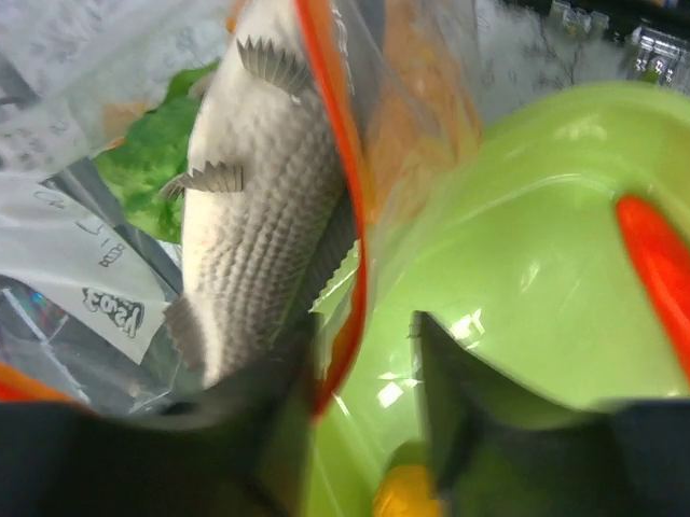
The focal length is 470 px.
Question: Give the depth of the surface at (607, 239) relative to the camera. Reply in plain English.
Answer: In this image, the depth of the surface at (607, 239) is roughly 258 mm.

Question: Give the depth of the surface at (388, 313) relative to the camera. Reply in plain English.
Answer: In this image, the depth of the surface at (388, 313) is roughly 304 mm.

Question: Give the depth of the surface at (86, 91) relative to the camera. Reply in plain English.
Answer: In this image, the depth of the surface at (86, 91) is roughly 361 mm.

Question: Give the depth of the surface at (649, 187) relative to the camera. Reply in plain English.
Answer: In this image, the depth of the surface at (649, 187) is roughly 236 mm.

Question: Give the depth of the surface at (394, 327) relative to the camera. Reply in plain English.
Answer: In this image, the depth of the surface at (394, 327) is roughly 304 mm.

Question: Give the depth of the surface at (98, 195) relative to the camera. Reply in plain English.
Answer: In this image, the depth of the surface at (98, 195) is roughly 366 mm.

